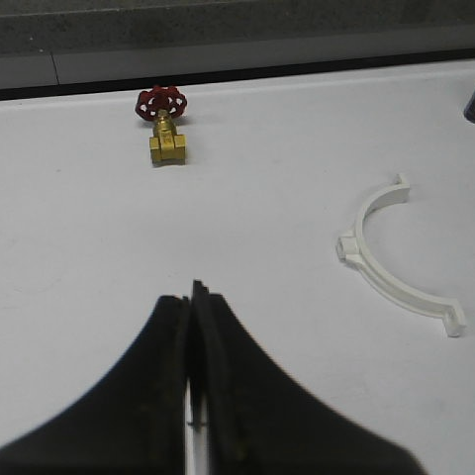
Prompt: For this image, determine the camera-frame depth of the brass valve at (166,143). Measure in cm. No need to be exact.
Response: 46 cm

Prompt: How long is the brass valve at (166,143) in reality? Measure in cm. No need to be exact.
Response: 5 cm

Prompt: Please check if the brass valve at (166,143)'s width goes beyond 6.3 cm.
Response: no

